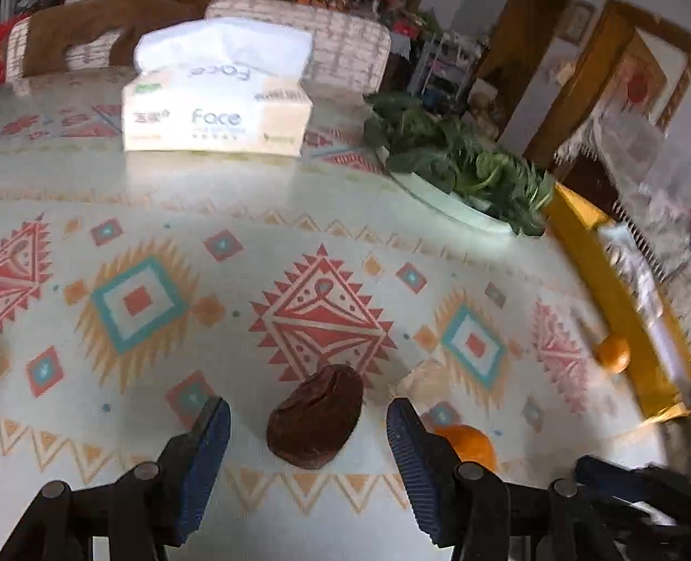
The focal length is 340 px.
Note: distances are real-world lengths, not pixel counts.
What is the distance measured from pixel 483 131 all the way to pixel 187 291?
11.099ft

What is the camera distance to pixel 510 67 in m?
2.567

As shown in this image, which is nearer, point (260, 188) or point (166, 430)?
point (166, 430)

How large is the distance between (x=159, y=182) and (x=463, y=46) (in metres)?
3.914

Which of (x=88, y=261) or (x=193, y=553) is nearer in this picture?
(x=193, y=553)

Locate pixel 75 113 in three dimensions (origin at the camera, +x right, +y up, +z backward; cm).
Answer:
(-27.0, 18.7, -23.5)

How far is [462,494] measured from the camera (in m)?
0.064

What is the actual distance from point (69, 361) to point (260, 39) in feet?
0.800

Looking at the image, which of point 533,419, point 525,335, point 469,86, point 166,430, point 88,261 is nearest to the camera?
point 166,430

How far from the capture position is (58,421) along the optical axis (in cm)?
8.7

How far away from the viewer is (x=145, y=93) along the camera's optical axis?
174 mm

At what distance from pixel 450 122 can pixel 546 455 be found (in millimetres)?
287

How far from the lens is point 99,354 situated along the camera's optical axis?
11.2 cm

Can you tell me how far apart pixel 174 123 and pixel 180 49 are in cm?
6.3

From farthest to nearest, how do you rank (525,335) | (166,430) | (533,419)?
(525,335), (533,419), (166,430)

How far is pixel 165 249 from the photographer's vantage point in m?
0.159

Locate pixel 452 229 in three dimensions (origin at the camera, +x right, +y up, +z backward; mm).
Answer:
(88, 43, -265)

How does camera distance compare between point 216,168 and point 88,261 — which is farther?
point 216,168

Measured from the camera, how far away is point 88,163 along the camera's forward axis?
187mm

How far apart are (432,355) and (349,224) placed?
0.101 m

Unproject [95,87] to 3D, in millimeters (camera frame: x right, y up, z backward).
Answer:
(-300, 258, -287)

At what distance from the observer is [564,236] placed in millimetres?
349

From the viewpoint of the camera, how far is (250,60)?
211 millimetres
